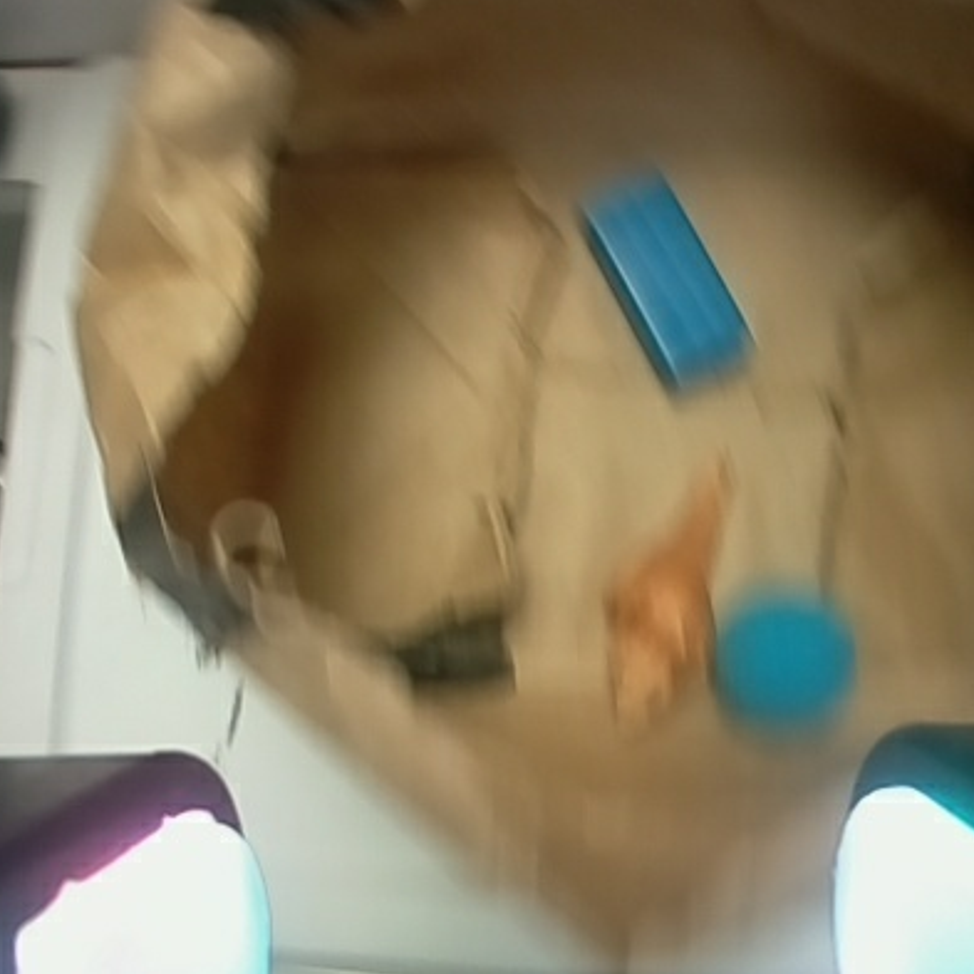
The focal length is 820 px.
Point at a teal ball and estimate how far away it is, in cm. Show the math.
Location: (786, 660)
Opposite edges: (717, 659), (853, 659)
Span in the image = 853 - 717 = 136 px
Real span ~ 3.7 cm
Depth = focal length * real span / span in the image = 820 * 3.7 / 136 = 22.3 cm
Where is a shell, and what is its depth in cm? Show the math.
Location: (660, 610)
Opposite edges: (611, 589), (710, 599)
Span in the image = sqrt((710 - 611)**2 + (599 - 589)**2) = 100 px
Real span ~ 2.9 cm
Depth = focal length * real span / span in the image = 820 * 2.9 / 100 = 23.8 cm
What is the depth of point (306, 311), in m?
0.271
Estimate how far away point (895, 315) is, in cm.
25.8
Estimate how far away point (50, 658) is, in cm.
26.4
